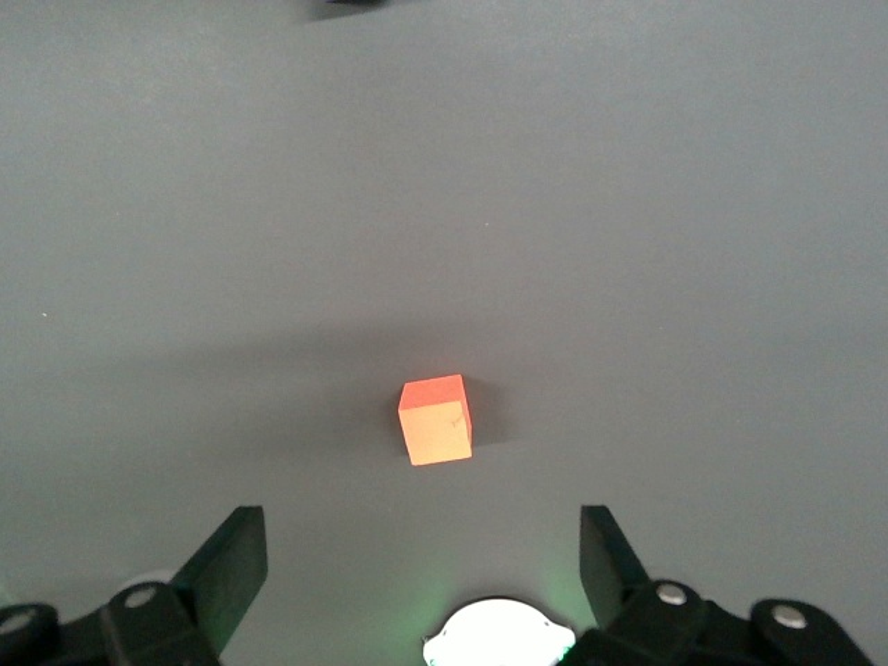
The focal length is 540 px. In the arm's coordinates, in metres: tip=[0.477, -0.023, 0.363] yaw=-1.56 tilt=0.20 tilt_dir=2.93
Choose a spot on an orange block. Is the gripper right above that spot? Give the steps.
Orange block: pixel (433, 410)
Spot straight below the gripper: (448, 279)
Error right in the image ≈ -0.013 m
Error up in the image ≈ -0.114 m
Image right, in the arm's axes = (cos(yaw), sin(yaw)) = (cos(-1.56), sin(-1.56)) = (0.011, -1.000)
Image up, in the arm's axes = (-sin(yaw), cos(yaw)) = (1.000, 0.011)
Move = error right × image right + error up × image up = -0.013 × (0.011, -1.000) + (-0.114) × (1.000, 0.011) = (-0.114, 0.012) m
New position = tip + move = (0.477, -0.023) + (-0.114, 0.012) = (0.363, -0.011) m
Length of the move = √((-0.114)² + 0.012²) = 0.115 m
Lined up (within 0.02 m)? 0.115 ≥ 0.02, so no
